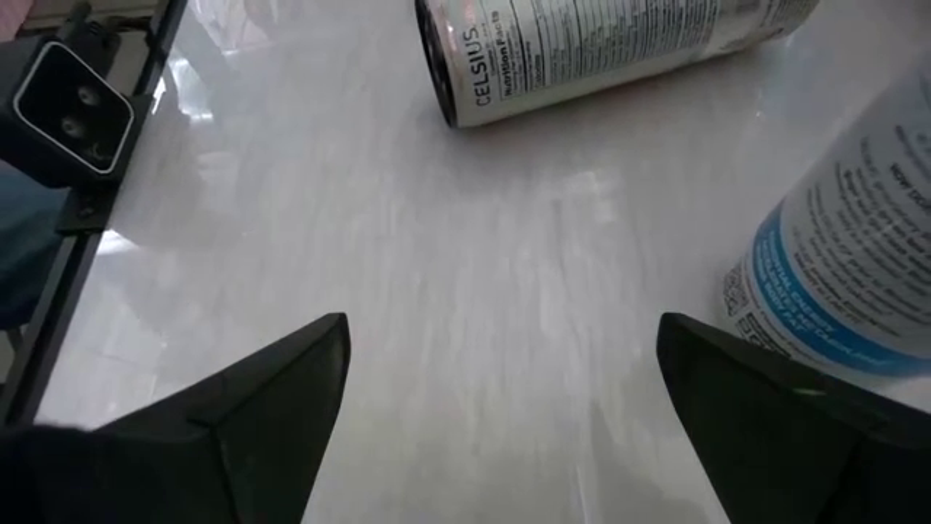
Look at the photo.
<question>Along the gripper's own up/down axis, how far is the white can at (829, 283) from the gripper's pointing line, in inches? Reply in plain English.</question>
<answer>Moving 0.5 inches up aligns it.</answer>
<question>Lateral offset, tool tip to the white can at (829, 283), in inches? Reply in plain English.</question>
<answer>3.0 inches right, more or less.</answer>
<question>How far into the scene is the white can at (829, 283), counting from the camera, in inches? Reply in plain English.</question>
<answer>It's roughly 4.3 inches from the lens.</answer>
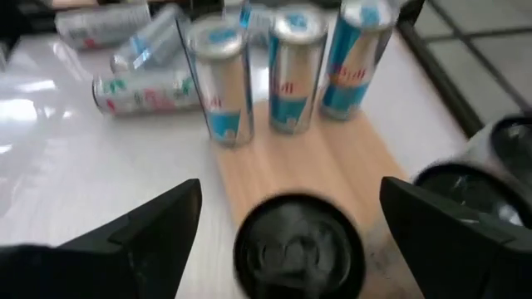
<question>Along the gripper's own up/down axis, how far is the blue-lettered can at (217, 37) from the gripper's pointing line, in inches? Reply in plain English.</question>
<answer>Moving 2.5 inches up aligns it.</answer>
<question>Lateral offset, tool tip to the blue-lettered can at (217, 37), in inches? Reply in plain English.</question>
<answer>2.0 inches left, more or less.</answer>
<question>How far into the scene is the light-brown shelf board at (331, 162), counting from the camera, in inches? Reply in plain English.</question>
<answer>It's roughly 12.3 inches from the lens.</answer>
